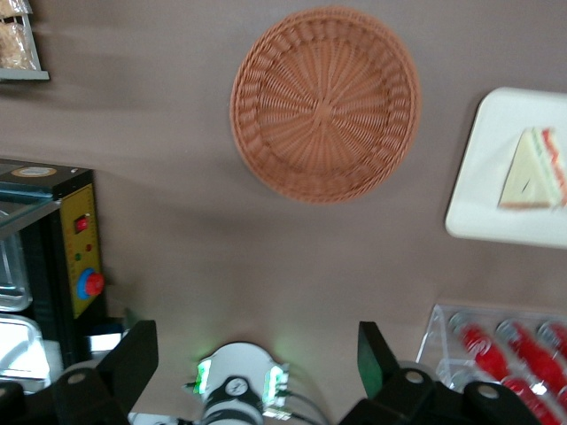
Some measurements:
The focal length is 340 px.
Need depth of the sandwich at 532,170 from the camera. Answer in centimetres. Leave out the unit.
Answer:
61.3
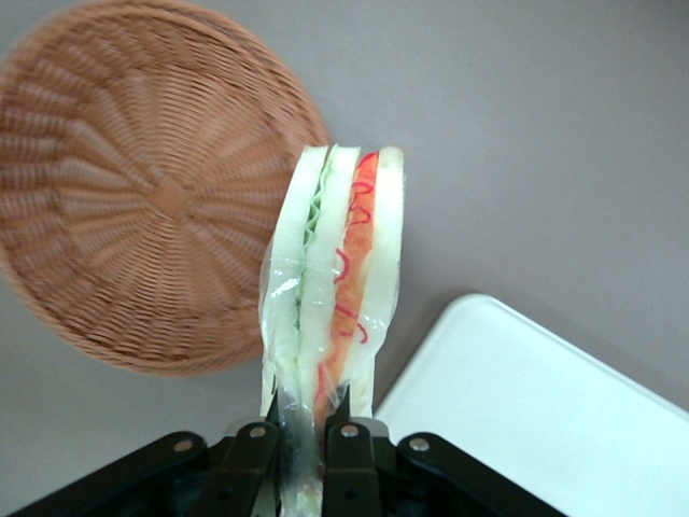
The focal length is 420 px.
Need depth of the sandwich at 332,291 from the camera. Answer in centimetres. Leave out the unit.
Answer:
14.7
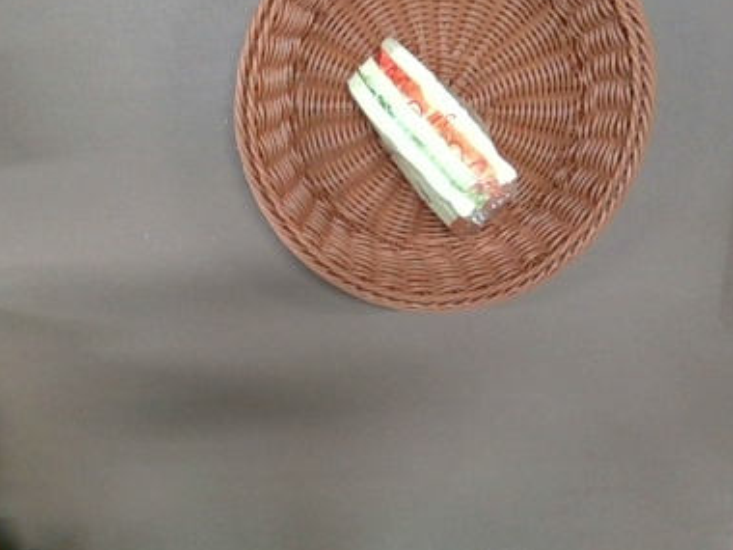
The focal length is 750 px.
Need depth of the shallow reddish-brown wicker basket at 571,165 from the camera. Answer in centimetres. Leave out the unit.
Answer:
58.6
